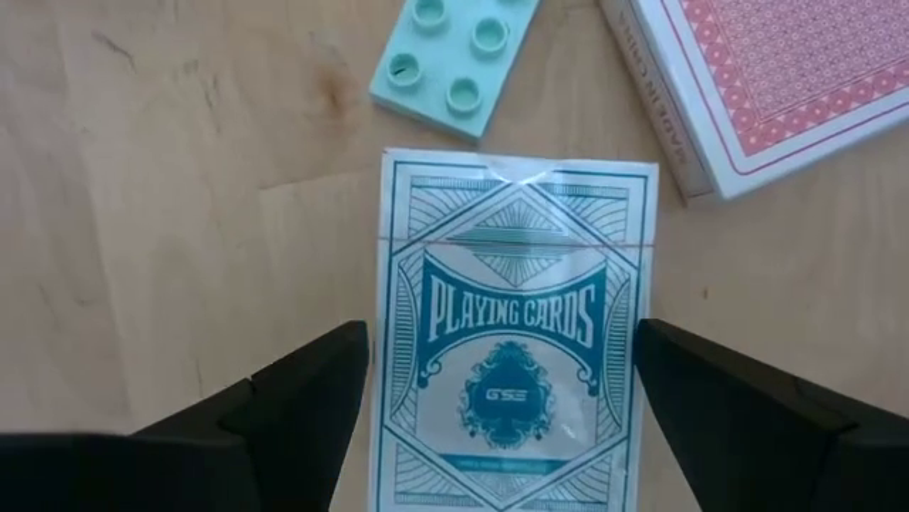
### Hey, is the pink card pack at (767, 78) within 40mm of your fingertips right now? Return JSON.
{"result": false}

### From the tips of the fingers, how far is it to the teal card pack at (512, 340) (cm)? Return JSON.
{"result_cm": 0.7}

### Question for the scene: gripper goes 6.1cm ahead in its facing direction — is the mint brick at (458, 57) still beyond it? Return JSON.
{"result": false}

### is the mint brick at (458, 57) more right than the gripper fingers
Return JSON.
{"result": false}

